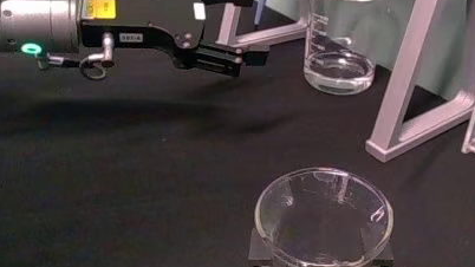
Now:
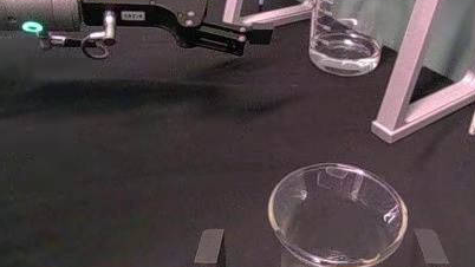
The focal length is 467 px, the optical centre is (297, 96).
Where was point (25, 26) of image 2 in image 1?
[24, 48]
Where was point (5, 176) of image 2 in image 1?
[1, 196]
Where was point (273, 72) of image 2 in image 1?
[268, 91]
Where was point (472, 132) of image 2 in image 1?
[464, 151]
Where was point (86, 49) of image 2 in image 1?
[84, 69]
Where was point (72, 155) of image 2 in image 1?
[69, 174]
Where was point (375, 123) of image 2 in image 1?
[369, 142]
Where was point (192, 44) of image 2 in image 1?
[188, 65]
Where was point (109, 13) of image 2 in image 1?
[107, 35]
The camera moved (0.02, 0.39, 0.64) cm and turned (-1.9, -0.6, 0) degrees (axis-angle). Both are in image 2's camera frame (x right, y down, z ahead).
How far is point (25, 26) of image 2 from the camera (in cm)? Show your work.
Same point in image 1: (24, 48)
Lens distortion: small
With the camera's turn undone = (24, 48) rotated by (1.9, 0.6, 0) degrees = (29, 33)
Disparity in y = 33 − 26 = 7 px, too small to triangulate
Estimated depth ≈ 34.3 cm
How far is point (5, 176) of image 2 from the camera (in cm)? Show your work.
Same point in image 1: (1, 196)
Lens distortion: small
With the camera's turn undone = (1, 196) rotated by (1.9, 0.6, 0) degrees = (10, 179)
Disparity in x = 10 − 5 = 5 px, too small to triangulate
Estimated depth ≈ 36.1 cm
